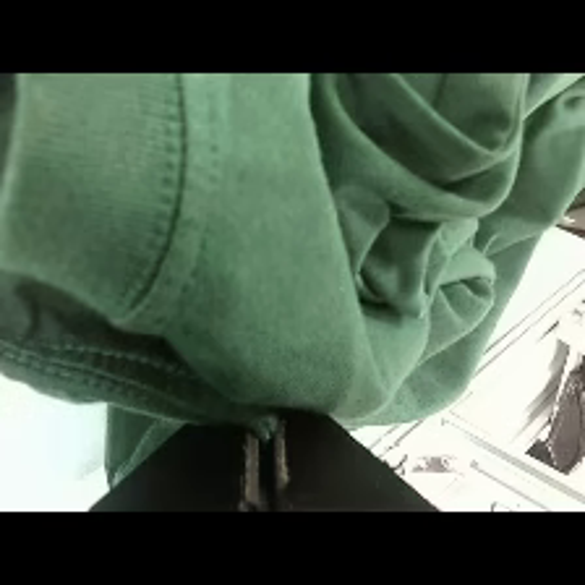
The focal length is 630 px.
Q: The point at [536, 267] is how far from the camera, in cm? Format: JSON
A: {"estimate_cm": 43.5}
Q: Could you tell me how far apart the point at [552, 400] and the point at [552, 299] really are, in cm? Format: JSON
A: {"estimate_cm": 13.4}
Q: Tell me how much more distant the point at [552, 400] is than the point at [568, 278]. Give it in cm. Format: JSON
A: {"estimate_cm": 7.6}
